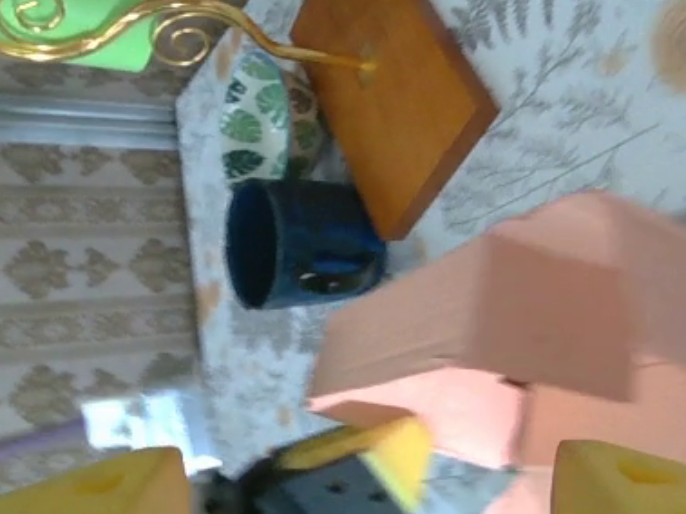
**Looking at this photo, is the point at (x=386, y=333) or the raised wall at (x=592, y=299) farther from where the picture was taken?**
The point at (x=386, y=333)

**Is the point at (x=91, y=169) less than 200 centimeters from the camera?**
Yep

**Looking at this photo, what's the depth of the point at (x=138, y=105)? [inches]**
34.7 inches

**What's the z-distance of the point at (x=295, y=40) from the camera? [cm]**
55.3 centimeters

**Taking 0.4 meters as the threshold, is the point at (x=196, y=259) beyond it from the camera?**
Yep

